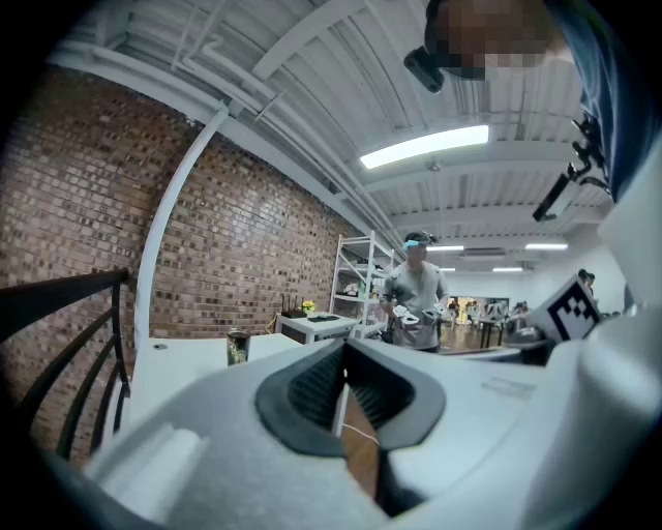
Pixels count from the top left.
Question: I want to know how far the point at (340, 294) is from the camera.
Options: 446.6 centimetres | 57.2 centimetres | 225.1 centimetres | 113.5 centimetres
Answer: 225.1 centimetres

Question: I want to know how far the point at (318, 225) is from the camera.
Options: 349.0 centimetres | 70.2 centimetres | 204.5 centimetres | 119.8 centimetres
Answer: 204.5 centimetres

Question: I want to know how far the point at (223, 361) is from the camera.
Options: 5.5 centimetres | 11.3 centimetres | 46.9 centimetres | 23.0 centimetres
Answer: 46.9 centimetres

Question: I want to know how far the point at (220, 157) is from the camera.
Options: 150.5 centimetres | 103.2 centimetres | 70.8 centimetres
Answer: 103.2 centimetres

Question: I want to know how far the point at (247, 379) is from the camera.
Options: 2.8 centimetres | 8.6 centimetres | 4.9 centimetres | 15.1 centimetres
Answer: 4.9 centimetres

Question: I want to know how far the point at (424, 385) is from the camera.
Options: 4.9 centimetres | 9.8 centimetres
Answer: 4.9 centimetres

